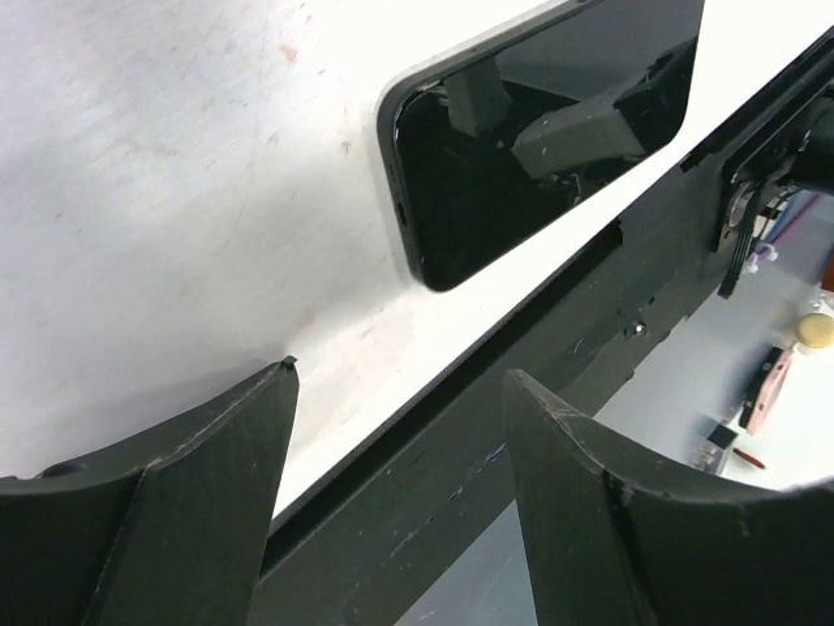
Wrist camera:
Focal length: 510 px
Query: After a 110 millimeters push forward along its pointing axis, is the end effector still shy of the black phone? Yes or no?
Result: No
Query: Is the black phone on the gripper's right or left side?
Result: Right
